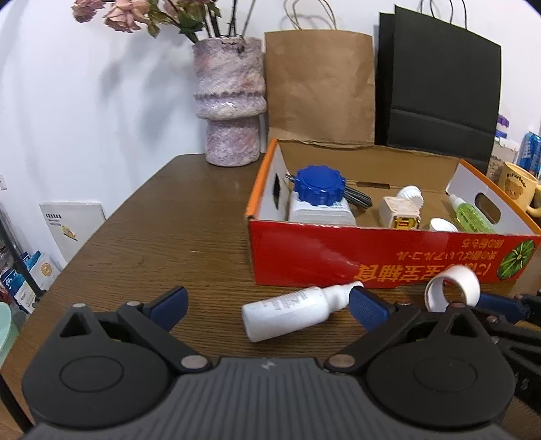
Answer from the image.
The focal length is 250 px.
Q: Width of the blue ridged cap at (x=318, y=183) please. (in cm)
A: 5
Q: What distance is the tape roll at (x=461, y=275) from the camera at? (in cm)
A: 15
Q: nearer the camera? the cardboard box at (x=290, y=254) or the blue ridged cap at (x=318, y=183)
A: cardboard box
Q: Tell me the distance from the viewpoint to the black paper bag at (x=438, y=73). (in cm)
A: 31
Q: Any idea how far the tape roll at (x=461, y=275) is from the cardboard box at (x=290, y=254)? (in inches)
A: 5
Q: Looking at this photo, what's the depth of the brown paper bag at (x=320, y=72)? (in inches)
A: 15
